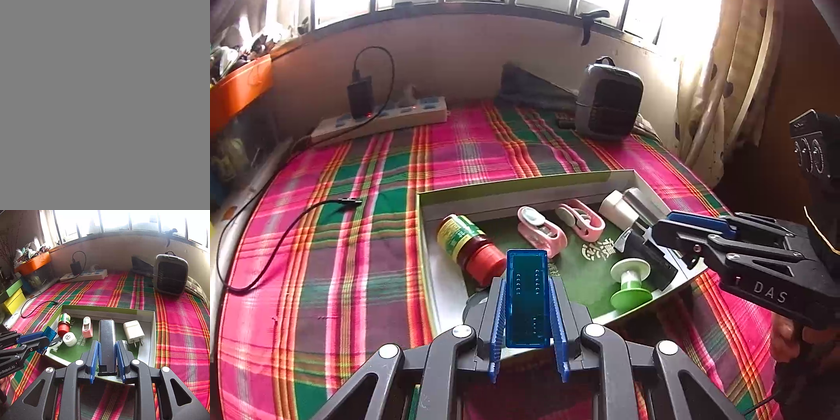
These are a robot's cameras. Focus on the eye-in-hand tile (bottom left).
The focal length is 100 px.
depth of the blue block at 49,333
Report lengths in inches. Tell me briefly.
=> Roughly 6.1 inches from the viewpoint.
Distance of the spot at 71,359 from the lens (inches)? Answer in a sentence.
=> I'd estimate 7.0 inches.
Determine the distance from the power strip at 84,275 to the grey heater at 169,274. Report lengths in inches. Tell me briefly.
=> About 14.5 inches apart.
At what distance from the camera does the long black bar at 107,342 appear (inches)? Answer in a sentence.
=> It's roughly 4.7 inches from the lens.
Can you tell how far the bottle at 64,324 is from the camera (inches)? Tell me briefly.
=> Around 8.4 inches.
